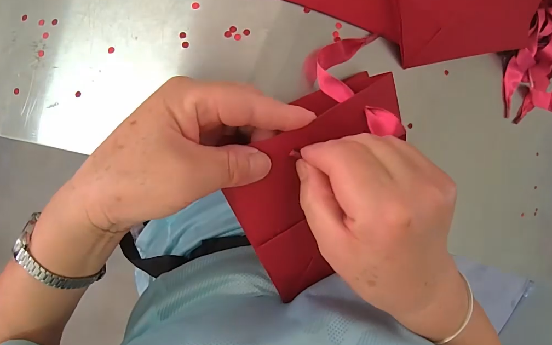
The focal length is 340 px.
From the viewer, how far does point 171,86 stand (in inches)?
6.28

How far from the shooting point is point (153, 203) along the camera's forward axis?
151 millimetres

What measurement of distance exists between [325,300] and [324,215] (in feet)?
0.263

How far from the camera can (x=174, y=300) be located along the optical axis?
0.253 meters

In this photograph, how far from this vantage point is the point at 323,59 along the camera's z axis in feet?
0.750

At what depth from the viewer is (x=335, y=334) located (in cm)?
19.1

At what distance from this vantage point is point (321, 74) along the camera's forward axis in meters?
0.227

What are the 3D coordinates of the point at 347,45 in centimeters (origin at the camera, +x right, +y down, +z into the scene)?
(5.3, -9.6, 23.5)

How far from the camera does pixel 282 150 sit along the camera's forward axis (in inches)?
7.66

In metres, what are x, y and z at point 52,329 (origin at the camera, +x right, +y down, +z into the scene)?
(-0.166, 0.108, 0.187)

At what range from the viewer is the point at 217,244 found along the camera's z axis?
0.314 metres

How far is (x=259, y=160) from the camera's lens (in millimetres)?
184

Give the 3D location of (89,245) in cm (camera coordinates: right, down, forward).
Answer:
(-10.7, 3.9, 16.8)
